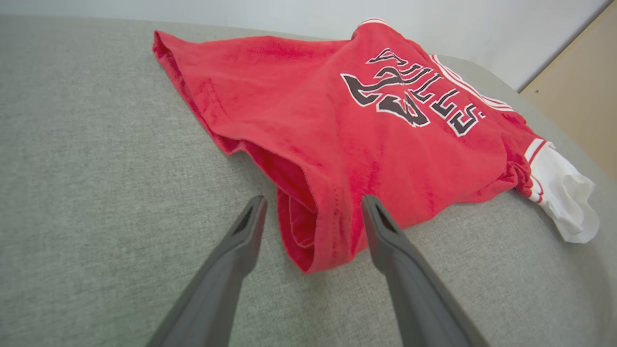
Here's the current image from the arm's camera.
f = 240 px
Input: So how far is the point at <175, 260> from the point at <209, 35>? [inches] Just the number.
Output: 9.3
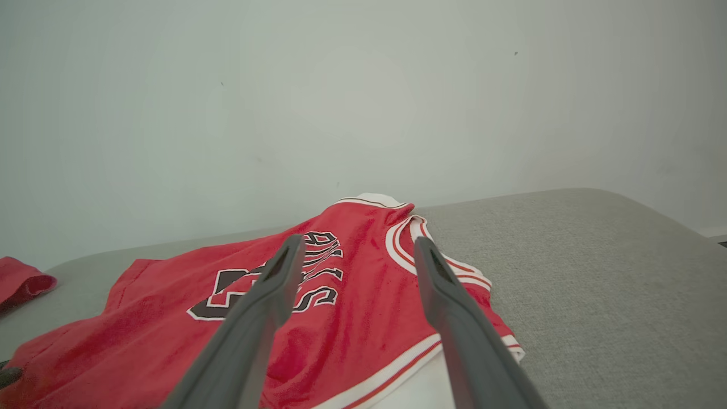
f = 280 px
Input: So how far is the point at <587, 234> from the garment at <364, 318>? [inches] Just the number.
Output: 10.3
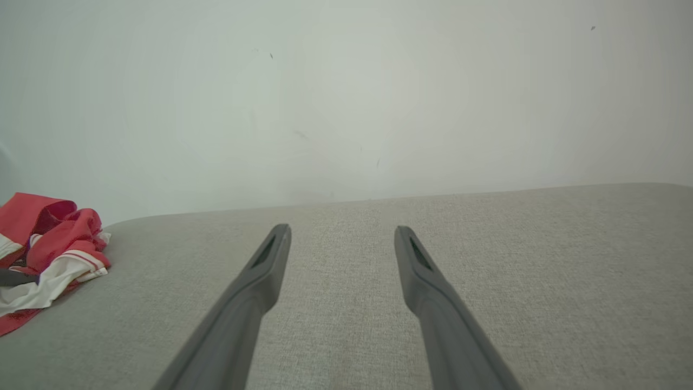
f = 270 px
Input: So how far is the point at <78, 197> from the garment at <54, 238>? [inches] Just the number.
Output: 25.9
